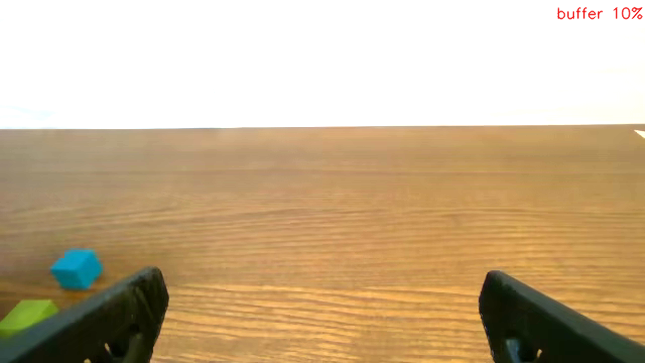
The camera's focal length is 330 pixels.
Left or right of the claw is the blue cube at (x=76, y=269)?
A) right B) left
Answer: B
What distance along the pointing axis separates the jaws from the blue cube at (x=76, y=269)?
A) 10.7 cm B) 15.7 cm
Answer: B
